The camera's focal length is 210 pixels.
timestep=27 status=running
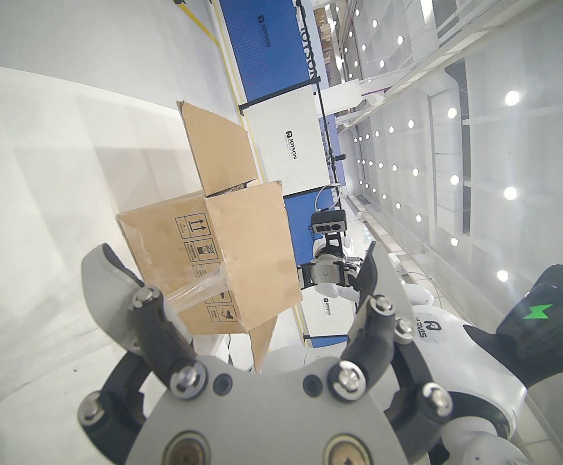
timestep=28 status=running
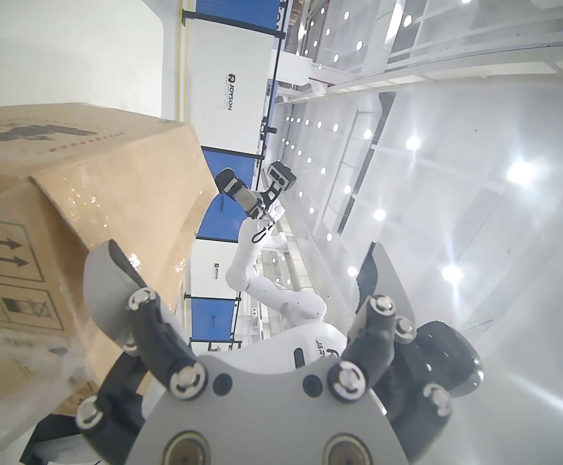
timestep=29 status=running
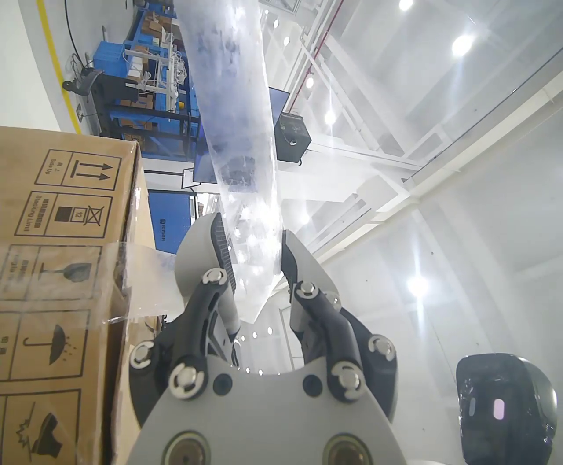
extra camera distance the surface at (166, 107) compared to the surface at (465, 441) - 75 in
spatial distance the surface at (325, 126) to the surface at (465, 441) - 224 in
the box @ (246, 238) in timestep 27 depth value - 12 in
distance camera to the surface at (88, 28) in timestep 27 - 36 in
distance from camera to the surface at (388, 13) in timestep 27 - 187 in
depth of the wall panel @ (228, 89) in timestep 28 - 97 in
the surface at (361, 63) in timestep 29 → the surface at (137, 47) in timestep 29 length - 174 in
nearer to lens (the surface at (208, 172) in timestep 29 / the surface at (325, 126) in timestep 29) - The surface at (208, 172) in timestep 29
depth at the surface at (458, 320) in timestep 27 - 19 in
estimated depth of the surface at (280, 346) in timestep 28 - 20 in
